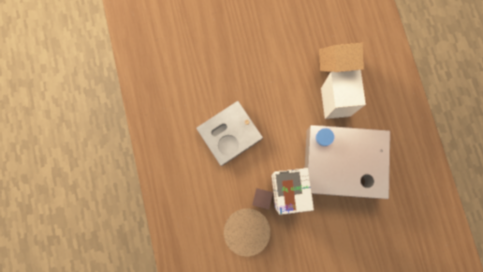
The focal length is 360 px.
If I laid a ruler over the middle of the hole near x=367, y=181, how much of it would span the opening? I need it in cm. 3 cm
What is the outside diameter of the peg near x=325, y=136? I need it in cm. 4 cm
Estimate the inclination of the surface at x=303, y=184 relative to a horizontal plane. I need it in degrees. 0 deg
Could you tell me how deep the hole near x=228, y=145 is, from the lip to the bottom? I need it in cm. 1 cm
